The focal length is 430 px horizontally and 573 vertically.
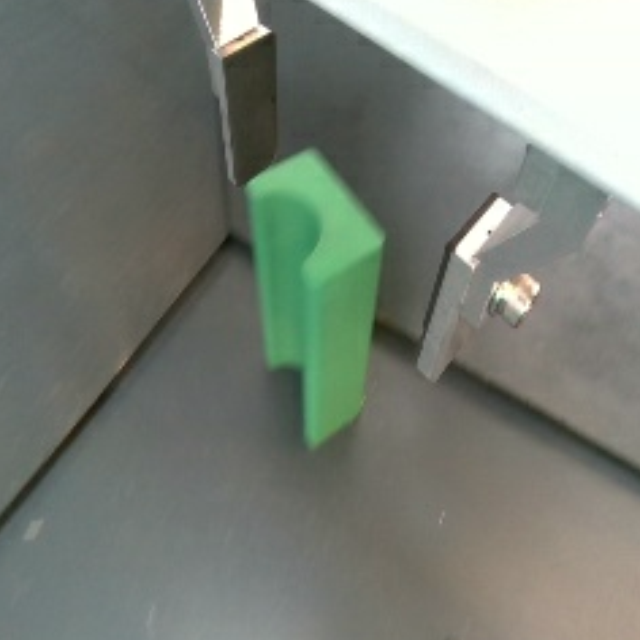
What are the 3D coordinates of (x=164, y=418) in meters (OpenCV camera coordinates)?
(-0.092, 0.044, 0.247)

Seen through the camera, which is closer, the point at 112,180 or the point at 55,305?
the point at 55,305

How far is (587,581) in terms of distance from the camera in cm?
20.7

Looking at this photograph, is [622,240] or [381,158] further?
[381,158]

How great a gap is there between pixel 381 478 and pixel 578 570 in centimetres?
10.1

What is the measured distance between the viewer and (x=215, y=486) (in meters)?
0.228

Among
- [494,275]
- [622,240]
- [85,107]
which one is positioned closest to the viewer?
[494,275]

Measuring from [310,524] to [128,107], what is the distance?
22.4 centimetres

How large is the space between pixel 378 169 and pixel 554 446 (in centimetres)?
16.1

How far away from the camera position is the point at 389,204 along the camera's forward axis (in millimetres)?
271

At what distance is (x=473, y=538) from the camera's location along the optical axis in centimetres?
21.7

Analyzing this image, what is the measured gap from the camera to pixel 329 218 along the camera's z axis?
181 millimetres

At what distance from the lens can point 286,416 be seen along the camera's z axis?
0.249 m

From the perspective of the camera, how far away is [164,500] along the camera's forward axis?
8.80 inches

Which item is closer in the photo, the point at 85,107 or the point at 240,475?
the point at 240,475

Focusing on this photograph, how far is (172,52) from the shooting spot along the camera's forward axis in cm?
29.3

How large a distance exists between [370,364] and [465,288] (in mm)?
153

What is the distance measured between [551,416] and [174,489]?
0.692 feet

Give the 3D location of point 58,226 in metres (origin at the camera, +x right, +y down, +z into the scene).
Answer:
(-0.150, -0.040, 0.237)

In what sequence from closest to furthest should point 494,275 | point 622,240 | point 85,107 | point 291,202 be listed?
point 494,275, point 291,202, point 622,240, point 85,107

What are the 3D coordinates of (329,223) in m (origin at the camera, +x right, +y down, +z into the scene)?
(0.004, -0.030, 0.179)

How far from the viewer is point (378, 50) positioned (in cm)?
27.2

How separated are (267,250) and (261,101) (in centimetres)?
6.1
